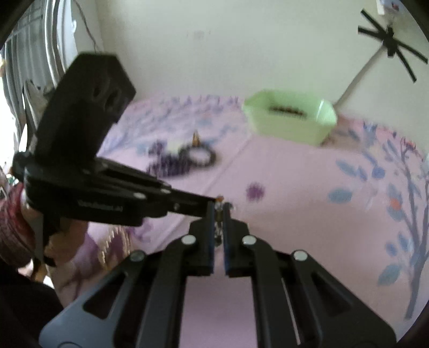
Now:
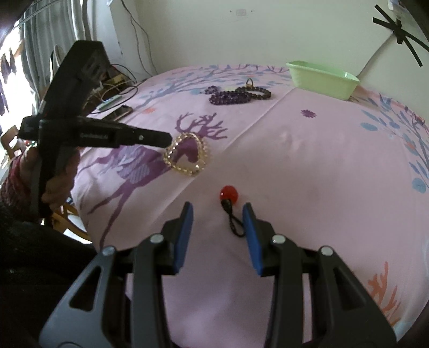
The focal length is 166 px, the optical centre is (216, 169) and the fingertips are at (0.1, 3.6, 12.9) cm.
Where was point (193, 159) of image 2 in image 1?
[119, 261]
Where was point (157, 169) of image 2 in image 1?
[96, 267]
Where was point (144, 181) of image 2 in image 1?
[88, 276]
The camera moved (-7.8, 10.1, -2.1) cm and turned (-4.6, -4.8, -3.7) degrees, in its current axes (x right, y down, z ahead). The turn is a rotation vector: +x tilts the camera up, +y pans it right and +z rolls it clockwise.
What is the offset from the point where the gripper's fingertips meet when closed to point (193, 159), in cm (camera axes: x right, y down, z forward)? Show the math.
Match in image 1: (119, 261)
Lens distortion: too large to triangulate
Depth by eye ≈ 18.1 cm
Right of the camera = (x − centre x) × depth / focal length = (193 − 216) × 18.1 / 166 = -2.5 cm
Down from the camera = (y − centre y) × depth / focal length = (159 − 169) × 18.1 / 166 = -1.1 cm
Offset = (right, down, depth) − fingertips = (-2.5, -1.1, 18.1) − (0.1, 3.6, 12.9) = (-2.6, -4.7, 5.2) cm
Is that point where the fingertips would close? no
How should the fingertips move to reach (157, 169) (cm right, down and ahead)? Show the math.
Match in image 1: (96, 267)
Lens distortion: too large to triangulate
Depth by eye ≈ 18.0 cm
Right of the camera ≈ -6.8 cm
Down from the camera ≈ 0.0 cm
Offset = (right, down, depth) − fingertips = (-6.8, 0.0, 18.0) − (0.1, 3.6, 12.9) = (-6.9, -3.6, 5.1) cm
Is that point where the fingertips would close? no
